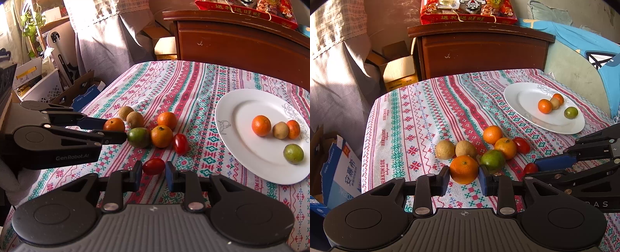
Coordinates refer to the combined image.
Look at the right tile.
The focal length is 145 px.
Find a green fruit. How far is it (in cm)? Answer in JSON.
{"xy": [493, 161], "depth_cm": 16.3}
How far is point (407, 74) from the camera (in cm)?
44.8
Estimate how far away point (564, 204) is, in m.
0.055
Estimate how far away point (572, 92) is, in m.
0.352
